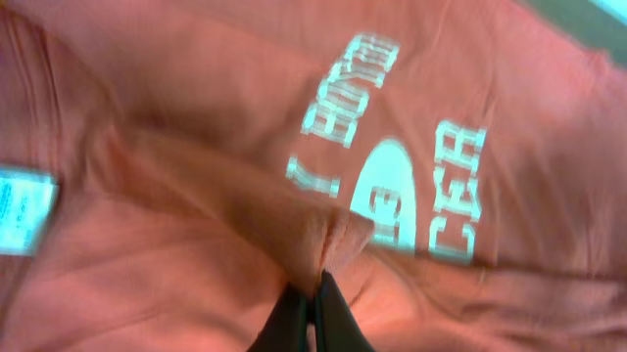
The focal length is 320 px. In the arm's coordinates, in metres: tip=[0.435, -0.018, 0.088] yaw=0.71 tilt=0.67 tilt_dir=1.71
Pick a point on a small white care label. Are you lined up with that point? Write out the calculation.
Small white care label: at (26, 186)
Where the gripper would land if lowered vertically: (245, 248)
Gap right in the image ~ -0.103 m
Gap up in the image ~ 0.033 m
Image right, in the arm's axes = (cos(yaw), sin(yaw)) = (cos(0.71), sin(0.71)) = (0.758, 0.652)
Image up, in the arm's axes = (-sin(yaw), cos(yaw)) = (-0.652, 0.758)
Move = gap right * image right + gap up * image up = -0.103 * (0.758, 0.652) + 0.033 * (-0.652, 0.758) = (-0.100, -0.042) m
Target = tip + move = (0.435, -0.018) + (-0.100, -0.042) = (0.335, -0.060) m
Distance to move = sqrt((-0.100)**2 + (-0.042)**2) = 0.108 m
Lined up (within 0.02 m)? 0.108 >= 0.02, so no
